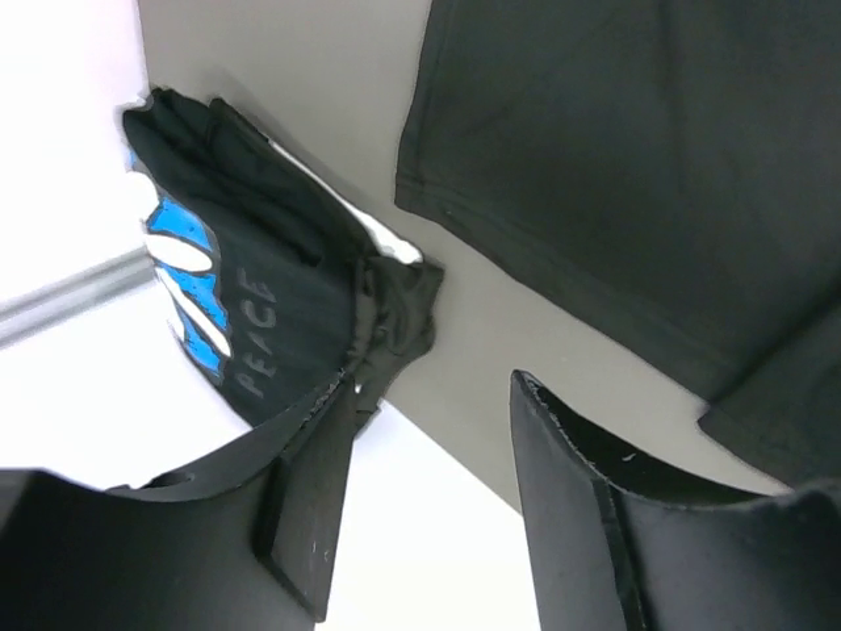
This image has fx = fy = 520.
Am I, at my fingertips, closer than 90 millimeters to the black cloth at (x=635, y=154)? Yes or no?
no

